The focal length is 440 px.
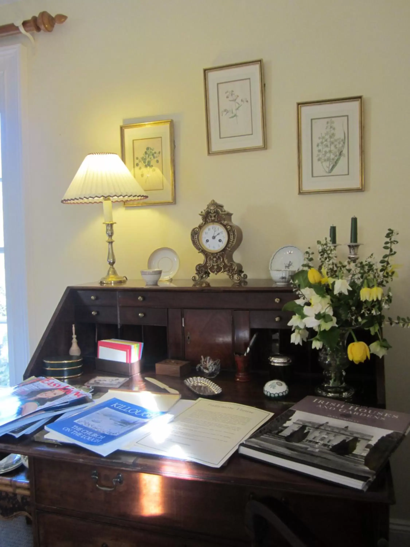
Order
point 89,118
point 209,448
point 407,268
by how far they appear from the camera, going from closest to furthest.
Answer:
point 209,448 < point 407,268 < point 89,118

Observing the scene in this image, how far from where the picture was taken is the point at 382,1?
1.59 m

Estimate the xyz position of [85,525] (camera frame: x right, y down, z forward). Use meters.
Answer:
(-0.31, 0.65, 1.12)

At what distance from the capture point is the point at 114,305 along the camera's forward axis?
1.68 metres

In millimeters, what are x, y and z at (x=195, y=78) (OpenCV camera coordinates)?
(-39, -824, 1847)

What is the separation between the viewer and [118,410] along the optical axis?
1221 millimetres

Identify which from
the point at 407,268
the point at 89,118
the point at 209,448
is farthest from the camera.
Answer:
the point at 89,118

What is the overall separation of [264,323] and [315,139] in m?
0.76

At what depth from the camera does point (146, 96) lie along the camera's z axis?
1.93 metres

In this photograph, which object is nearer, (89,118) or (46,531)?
(46,531)

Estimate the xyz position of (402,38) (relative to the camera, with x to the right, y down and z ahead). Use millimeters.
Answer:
(716, -851, 1582)

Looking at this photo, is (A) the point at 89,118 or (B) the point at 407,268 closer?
(B) the point at 407,268

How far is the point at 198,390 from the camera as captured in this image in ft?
4.48

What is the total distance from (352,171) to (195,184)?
64 centimetres

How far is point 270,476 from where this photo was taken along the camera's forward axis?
911mm

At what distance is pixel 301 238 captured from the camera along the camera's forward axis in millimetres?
1734

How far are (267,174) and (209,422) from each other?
104 cm

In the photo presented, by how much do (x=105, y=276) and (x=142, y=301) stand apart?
0.45m

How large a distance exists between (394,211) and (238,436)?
105 centimetres

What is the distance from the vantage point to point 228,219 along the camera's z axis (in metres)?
1.67

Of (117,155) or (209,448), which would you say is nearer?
(209,448)

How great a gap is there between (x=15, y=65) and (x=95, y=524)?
78.7 inches

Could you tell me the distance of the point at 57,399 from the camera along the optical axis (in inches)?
49.8
